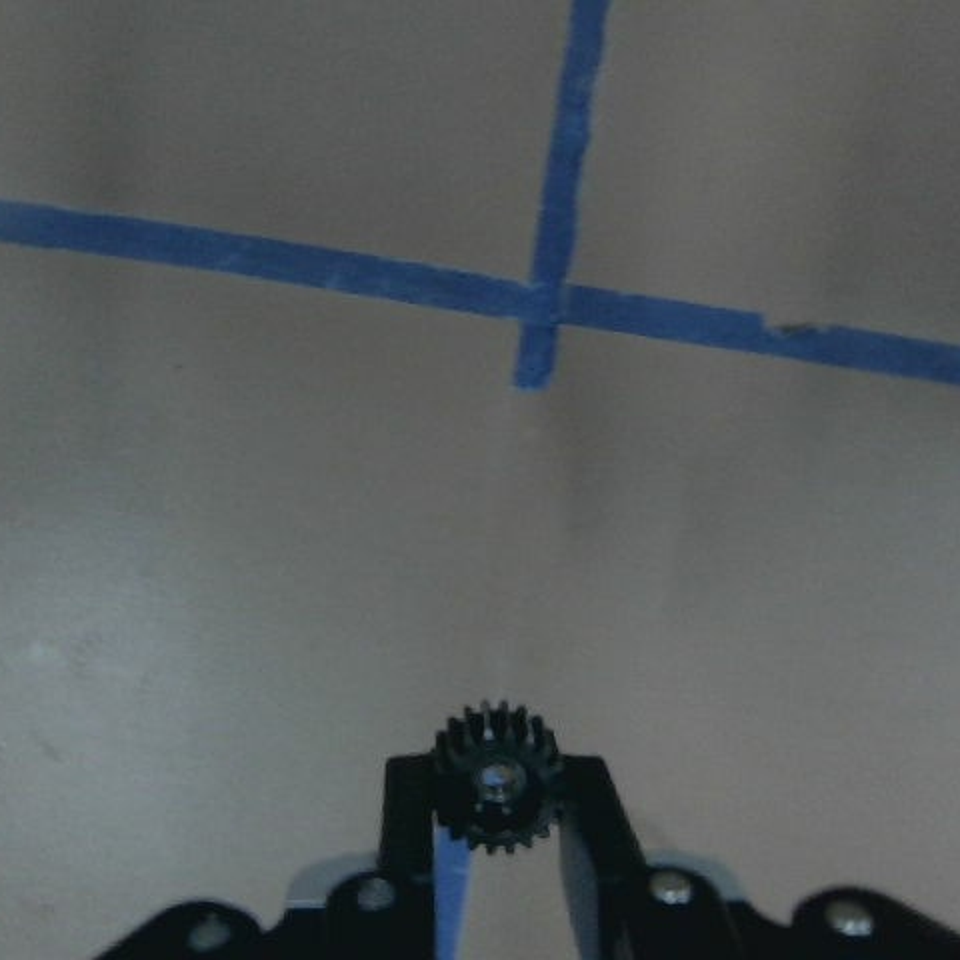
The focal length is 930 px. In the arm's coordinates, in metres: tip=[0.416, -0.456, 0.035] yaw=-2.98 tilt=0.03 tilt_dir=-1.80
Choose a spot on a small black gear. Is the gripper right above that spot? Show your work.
Small black gear: at (499, 765)
Spot straight below the gripper: (494, 814)
Error right in the image ~ 0.000 m
Error up in the image ~ 0.012 m
Image right, in the arm's axes = (cos(yaw), sin(yaw)) = (cos(-2.98), sin(-2.98)) = (-0.987, -0.161)
Image up, in the arm's axes = (-sin(yaw), cos(yaw)) = (0.161, -0.987)
Move = error right * image right + error up * image up = 0.000 * (-0.987, -0.161) + 0.012 * (0.161, -0.987) = (0.002, -0.012) m
New position = tip + move = (0.416, -0.456) + (0.002, -0.012) = (0.418, -0.468) m
Distance to move = sqrt(0.002**2 + (-0.012)**2) = 0.012 m
Lined up (within 0.02 m)? 0.012 < 0.02, so yes
